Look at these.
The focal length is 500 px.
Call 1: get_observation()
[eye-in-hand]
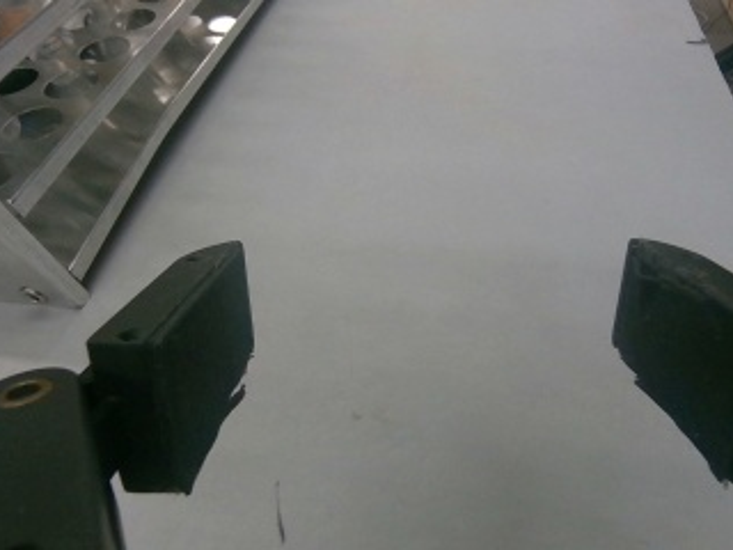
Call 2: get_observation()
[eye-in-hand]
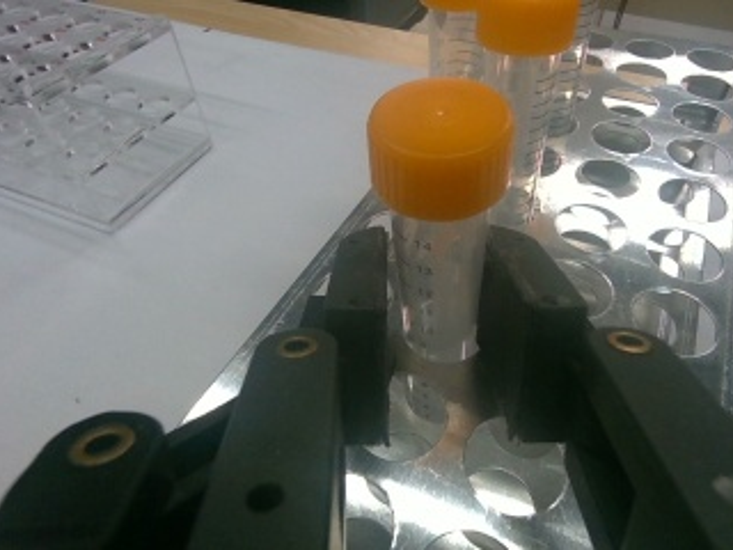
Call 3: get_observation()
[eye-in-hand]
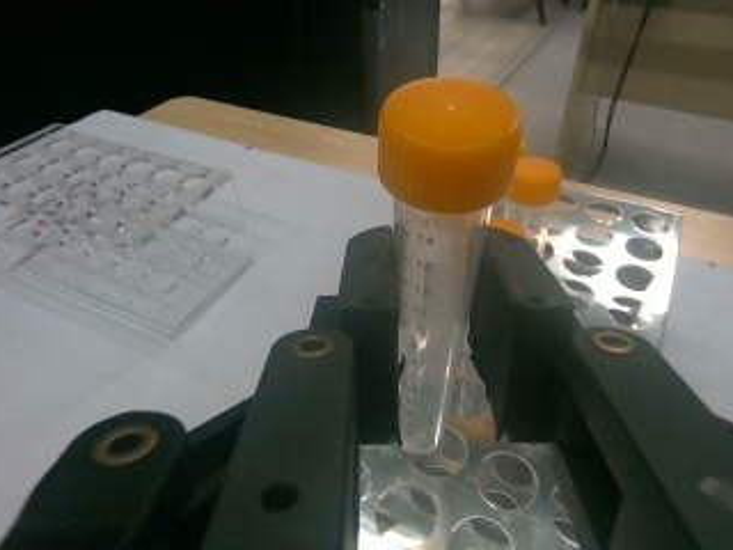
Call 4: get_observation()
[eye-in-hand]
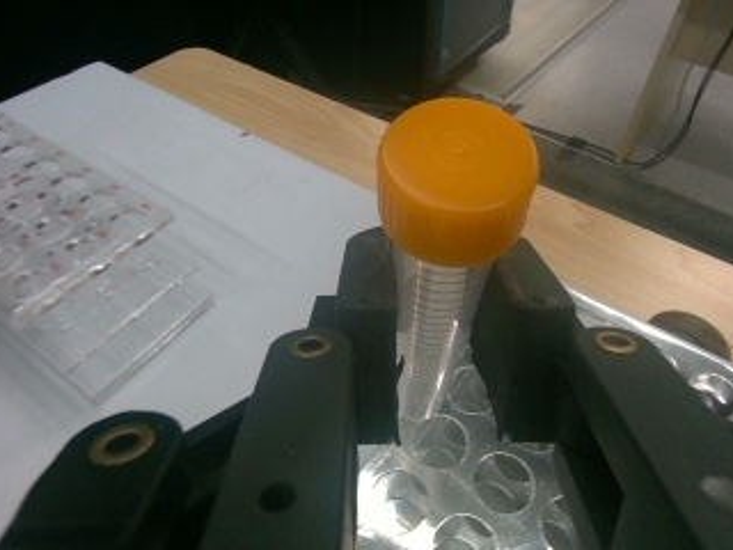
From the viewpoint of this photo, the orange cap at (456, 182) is 5.6 centimetres away.
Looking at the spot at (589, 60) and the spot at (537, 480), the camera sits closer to the spot at (537, 480).
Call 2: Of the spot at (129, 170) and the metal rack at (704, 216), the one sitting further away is the spot at (129, 170).
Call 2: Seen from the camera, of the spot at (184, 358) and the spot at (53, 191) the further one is the spot at (53, 191).
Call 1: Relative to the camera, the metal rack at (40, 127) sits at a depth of 17.0 centimetres.
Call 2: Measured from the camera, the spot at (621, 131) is 15.9 centimetres away.
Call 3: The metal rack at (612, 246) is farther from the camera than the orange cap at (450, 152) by 17.1 centimetres.
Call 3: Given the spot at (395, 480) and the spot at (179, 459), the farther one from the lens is the spot at (395, 480).
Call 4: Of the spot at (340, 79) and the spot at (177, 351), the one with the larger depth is the spot at (340, 79).
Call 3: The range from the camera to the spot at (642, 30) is 119.9 centimetres.
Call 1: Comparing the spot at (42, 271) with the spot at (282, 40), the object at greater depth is the spot at (282, 40).
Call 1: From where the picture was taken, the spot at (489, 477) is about 12.8 centimetres away.
